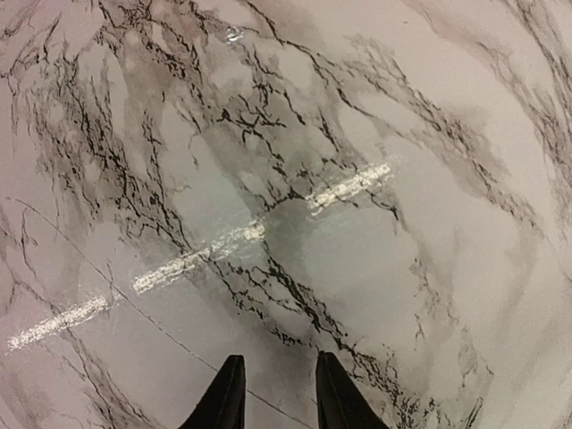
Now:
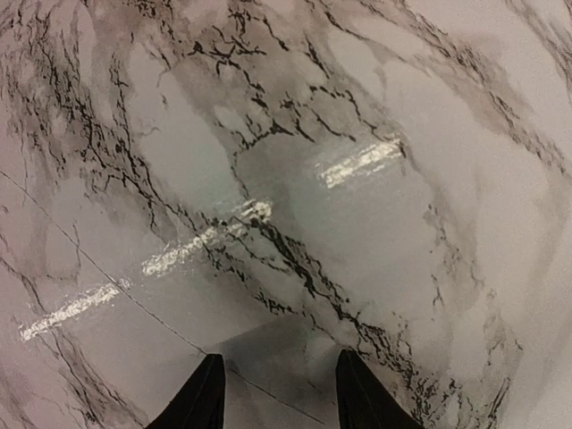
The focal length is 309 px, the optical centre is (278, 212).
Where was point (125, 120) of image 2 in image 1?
[159, 175]
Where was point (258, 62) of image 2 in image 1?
[279, 133]
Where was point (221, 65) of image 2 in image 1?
[246, 134]
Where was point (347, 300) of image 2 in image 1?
[345, 334]
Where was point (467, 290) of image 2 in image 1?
[445, 325]
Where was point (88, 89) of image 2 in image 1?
[122, 141]
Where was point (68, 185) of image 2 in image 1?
[102, 228]
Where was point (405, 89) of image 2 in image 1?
[400, 161]
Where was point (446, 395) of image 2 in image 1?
[426, 411]
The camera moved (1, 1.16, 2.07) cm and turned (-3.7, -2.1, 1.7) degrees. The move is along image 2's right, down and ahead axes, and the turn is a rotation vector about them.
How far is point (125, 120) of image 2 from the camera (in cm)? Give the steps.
In image 1: (159, 175)
Lens distortion: too large to triangulate
Estimated depth ≈ 9.7 cm
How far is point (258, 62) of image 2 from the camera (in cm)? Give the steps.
In image 1: (279, 133)
Lens distortion: too large to triangulate
Estimated depth ≈ 9.3 cm
